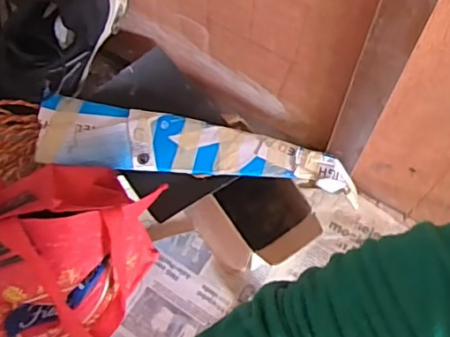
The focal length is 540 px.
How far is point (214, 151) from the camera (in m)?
0.640
